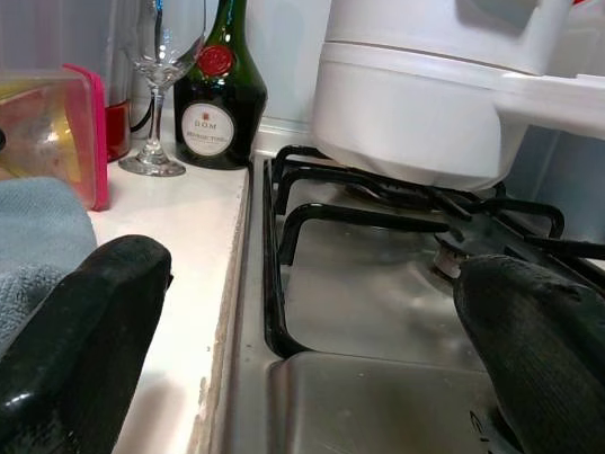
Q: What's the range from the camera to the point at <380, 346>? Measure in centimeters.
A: Roughly 22 cm.
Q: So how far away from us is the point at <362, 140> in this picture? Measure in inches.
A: Roughly 14 in.
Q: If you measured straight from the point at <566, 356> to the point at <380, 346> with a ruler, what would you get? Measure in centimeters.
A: Roughly 15 cm.
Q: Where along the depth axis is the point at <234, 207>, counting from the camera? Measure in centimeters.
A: Roughly 39 cm.
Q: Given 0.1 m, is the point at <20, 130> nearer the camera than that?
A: No.
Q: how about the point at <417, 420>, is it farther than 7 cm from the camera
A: Yes.
